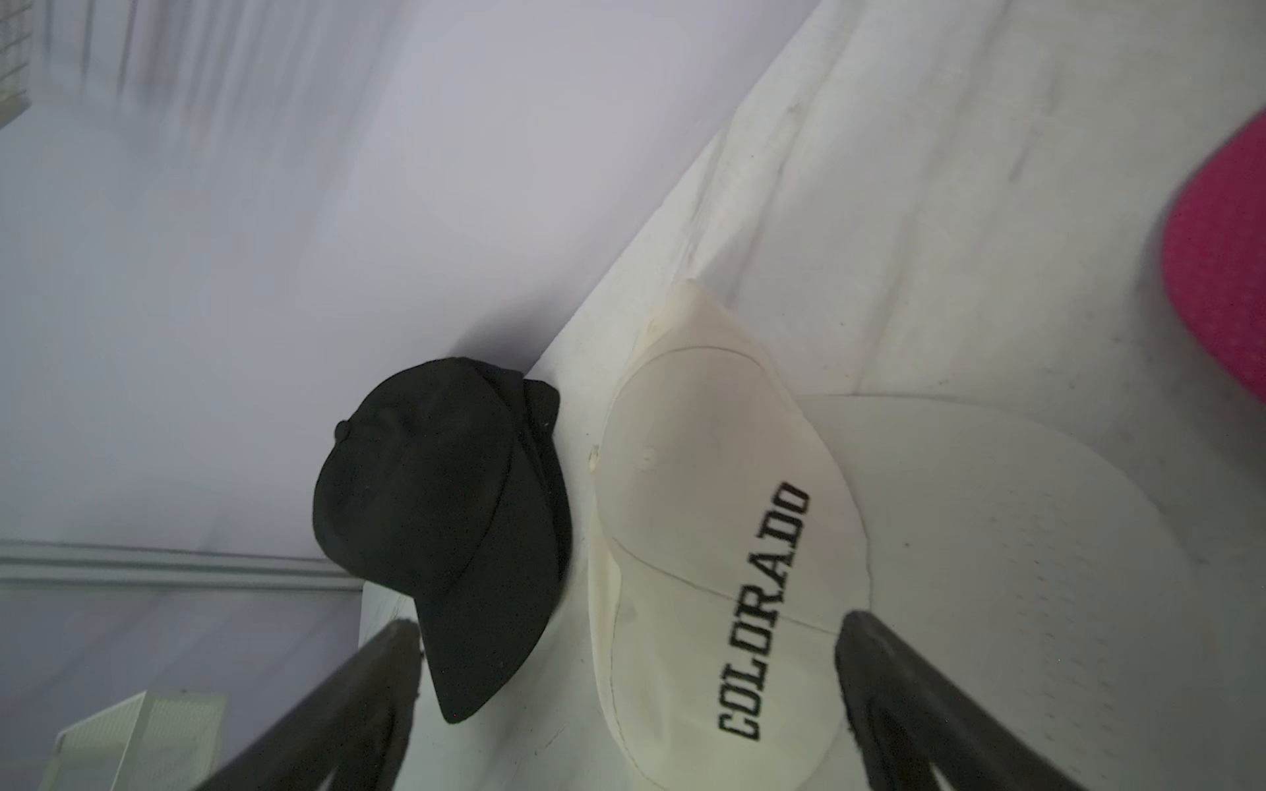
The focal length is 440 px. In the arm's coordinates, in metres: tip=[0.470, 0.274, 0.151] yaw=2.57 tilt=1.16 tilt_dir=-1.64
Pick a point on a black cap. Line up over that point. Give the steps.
Black cap: at (442, 517)
Going straight down, the gripper lands at: (872, 636)
Offset right in the image ~ -0.234 m
Offset up in the image ~ 0.064 m
Image right, in the arm's axes = (cos(yaw), sin(yaw)) = (cos(2.57), sin(2.57)) = (-0.841, 0.541)
Image up, in the arm's axes = (-sin(yaw), cos(yaw)) = (-0.541, -0.841)
Move = offset right * image right + offset up * image up = -0.234 * (-0.841, 0.541) + 0.064 * (-0.541, -0.841) = (0.162, -0.180) m
New position = tip + move = (0.470, 0.274) + (0.162, -0.180) = (0.632, 0.094) m
Length of the move = sqrt(0.162**2 + (-0.180)**2) = 0.242 m
Lined up to begin with (within 0.02 m)? 0.242 >= 0.02, so no
